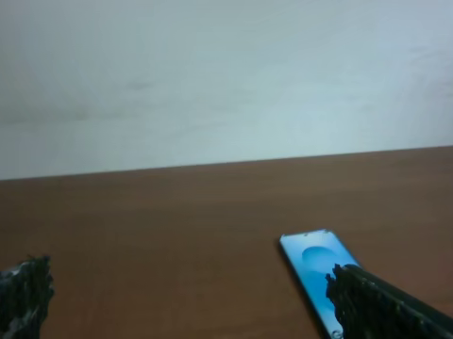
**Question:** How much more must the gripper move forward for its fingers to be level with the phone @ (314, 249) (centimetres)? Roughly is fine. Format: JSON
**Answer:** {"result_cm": 23}

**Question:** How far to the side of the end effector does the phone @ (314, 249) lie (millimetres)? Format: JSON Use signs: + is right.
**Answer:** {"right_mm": 147}

